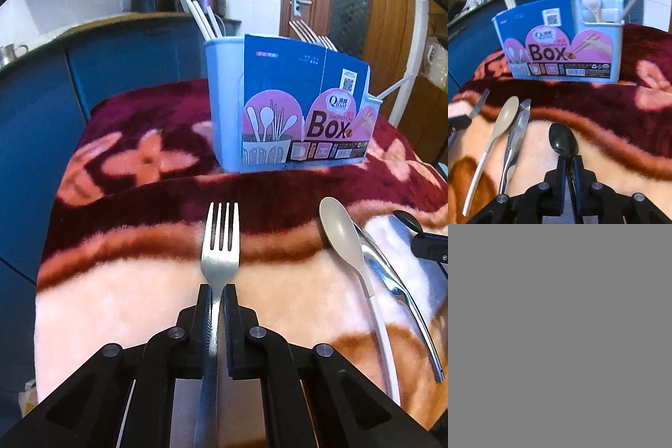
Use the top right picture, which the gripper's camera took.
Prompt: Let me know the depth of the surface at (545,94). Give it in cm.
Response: 18.5 centimetres

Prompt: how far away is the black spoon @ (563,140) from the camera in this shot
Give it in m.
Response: 0.118 metres

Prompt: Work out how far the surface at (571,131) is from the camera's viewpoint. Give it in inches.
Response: 5.1 inches

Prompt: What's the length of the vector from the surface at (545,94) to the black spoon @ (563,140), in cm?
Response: 8.5 centimetres

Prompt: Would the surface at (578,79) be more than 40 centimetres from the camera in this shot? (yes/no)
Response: No

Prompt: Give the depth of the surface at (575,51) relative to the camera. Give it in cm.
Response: 15.8 centimetres

